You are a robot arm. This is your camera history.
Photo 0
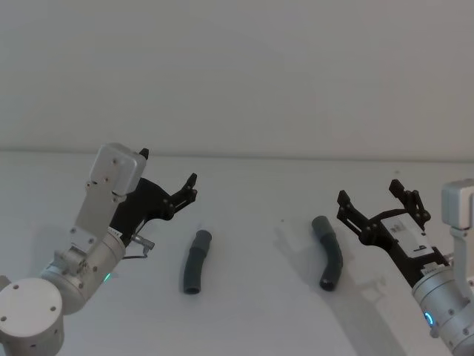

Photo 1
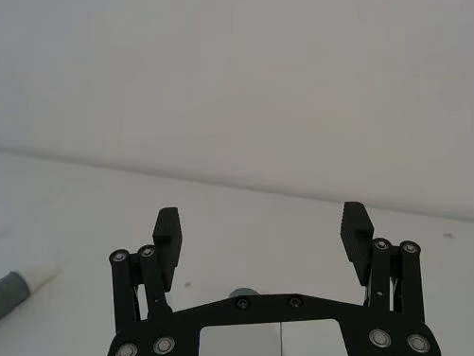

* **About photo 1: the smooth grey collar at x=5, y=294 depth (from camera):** 31 cm
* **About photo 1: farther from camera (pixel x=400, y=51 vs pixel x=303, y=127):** Pixel x=303, y=127
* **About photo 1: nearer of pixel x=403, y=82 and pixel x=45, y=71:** Pixel x=403, y=82
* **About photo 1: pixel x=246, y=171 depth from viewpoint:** 50 cm
